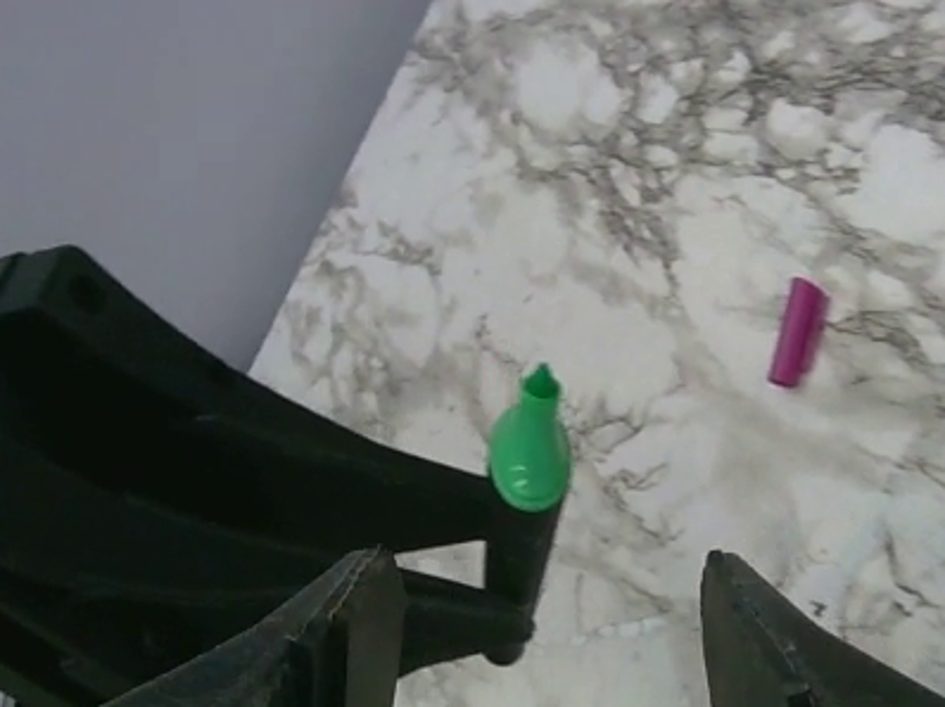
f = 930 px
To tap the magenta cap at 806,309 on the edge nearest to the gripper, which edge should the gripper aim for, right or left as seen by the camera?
Left.
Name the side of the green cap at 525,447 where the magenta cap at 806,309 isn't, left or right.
Left.
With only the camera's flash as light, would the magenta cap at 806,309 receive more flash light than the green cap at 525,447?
No.
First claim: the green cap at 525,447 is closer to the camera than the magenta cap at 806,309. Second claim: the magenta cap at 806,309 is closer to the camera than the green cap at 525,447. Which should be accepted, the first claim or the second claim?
The first claim.
